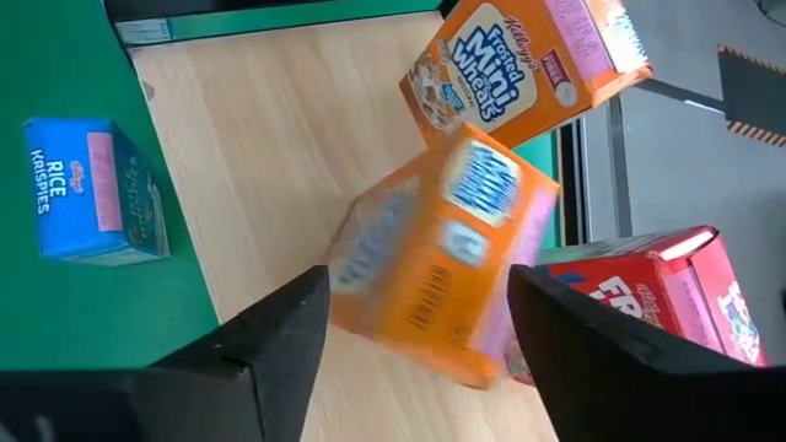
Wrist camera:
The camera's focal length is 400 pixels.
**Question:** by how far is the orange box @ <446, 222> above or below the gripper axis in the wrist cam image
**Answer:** 1 cm up

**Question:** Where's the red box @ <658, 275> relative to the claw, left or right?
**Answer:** right

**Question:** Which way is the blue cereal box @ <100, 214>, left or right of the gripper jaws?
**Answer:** left

